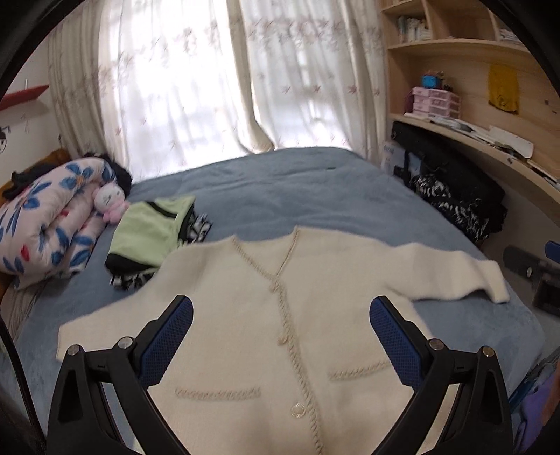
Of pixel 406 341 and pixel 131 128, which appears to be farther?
pixel 131 128

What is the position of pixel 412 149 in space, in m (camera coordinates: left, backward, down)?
(-0.730, -0.951, -0.477)

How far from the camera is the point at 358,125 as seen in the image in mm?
1172

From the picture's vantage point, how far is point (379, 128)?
3.974 ft

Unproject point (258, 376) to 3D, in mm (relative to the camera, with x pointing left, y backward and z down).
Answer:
(33, -299, 227)

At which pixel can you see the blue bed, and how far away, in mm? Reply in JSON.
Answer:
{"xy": [298, 189], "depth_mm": 821}

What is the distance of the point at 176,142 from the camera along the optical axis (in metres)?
1.15

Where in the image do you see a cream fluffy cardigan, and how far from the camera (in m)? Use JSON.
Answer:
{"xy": [280, 315], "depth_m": 0.400}

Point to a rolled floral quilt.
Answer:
[46,224]

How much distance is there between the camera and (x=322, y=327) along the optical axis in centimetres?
36.8

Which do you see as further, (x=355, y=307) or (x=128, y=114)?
(x=128, y=114)

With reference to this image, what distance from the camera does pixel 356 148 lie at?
49.79 inches

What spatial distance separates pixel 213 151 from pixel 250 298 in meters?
1.11

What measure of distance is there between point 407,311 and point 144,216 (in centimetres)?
76.8

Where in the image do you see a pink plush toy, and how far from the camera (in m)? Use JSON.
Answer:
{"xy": [110, 203], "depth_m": 0.760}

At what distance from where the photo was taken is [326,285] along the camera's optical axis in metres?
0.45

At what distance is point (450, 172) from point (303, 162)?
75.4cm

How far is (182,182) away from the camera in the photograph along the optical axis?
1052 millimetres

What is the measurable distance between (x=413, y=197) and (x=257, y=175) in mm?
689

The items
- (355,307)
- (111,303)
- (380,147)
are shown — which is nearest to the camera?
(355,307)

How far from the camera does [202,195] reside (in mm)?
864
